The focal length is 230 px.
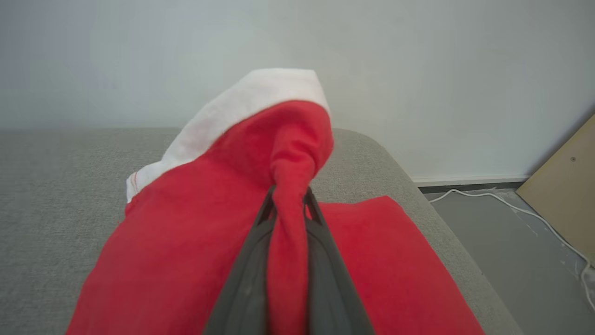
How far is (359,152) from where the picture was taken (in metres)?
0.30

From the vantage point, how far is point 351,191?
0.774ft

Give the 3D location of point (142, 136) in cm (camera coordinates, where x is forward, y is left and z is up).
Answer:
(22.3, 15.2, 3.0)

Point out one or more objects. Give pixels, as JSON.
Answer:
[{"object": "plain white wall", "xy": [418, 70]}, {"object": "thin white cable", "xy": [511, 205]}, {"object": "tan board", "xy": [562, 186]}]

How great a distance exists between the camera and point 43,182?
0.16 m

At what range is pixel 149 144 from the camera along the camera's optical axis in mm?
217

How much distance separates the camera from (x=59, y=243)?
13.7 cm

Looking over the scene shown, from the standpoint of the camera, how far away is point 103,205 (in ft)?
0.53

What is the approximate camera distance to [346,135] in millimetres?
331

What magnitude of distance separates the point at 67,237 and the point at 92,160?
74mm

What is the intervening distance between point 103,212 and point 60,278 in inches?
1.82

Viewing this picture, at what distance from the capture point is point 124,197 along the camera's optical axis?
174 millimetres

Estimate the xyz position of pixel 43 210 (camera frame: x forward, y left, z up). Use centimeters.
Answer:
(14.9, 17.5, -3.0)
